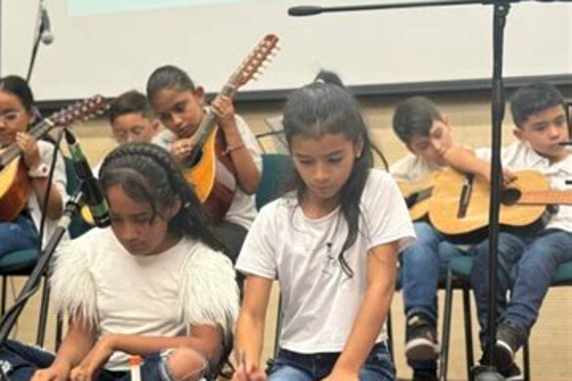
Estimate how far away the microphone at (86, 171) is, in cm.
211.3
